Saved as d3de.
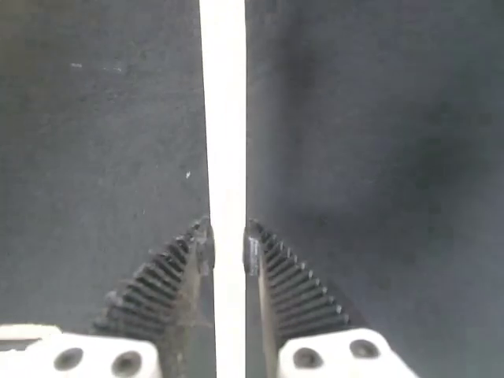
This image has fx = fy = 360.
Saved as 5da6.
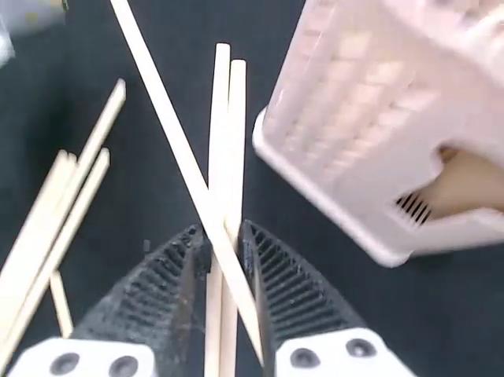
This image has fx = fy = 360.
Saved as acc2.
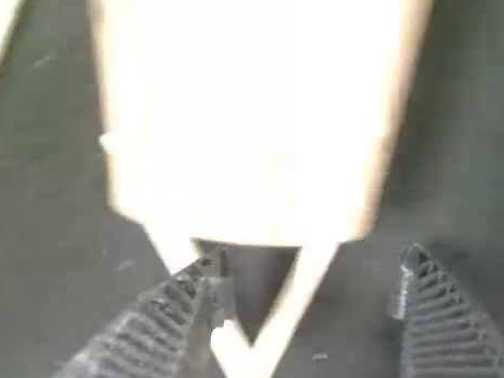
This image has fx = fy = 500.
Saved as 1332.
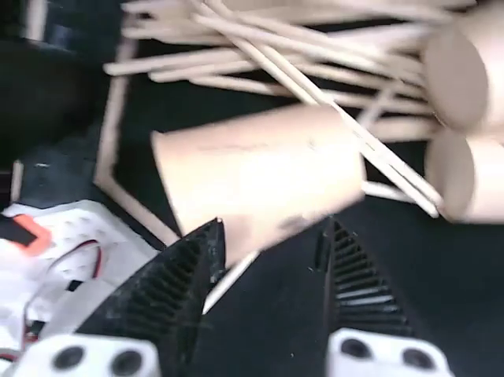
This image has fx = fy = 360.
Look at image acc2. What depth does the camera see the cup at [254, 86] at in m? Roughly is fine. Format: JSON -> {"result_m": 0.11}
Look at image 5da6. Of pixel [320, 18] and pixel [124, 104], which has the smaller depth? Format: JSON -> {"result": "pixel [320, 18]"}
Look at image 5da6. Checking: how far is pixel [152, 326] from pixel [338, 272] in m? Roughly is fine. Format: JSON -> {"result_m": 0.17}
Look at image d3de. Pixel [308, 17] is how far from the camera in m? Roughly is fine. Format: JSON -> {"result_m": 0.14}
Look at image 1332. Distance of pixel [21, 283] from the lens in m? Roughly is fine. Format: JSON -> {"result_m": 0.18}
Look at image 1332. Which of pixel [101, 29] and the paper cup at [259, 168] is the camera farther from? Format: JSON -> {"result": "pixel [101, 29]"}
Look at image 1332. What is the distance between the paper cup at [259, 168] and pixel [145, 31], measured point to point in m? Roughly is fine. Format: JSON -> {"result_m": 0.10}
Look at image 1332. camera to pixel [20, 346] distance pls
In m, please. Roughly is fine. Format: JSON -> {"result_m": 0.17}
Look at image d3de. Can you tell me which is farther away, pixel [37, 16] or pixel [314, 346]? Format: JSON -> {"result": "pixel [37, 16]"}
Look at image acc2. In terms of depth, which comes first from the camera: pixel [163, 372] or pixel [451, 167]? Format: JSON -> {"result": "pixel [163, 372]"}
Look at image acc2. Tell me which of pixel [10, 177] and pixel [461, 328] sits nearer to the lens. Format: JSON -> {"result": "pixel [461, 328]"}
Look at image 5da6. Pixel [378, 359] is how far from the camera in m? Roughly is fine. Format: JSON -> {"result_m": 0.07}
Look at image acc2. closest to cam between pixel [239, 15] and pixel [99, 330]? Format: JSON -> {"result": "pixel [239, 15]"}
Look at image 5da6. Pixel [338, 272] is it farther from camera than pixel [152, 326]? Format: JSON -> {"result": true}
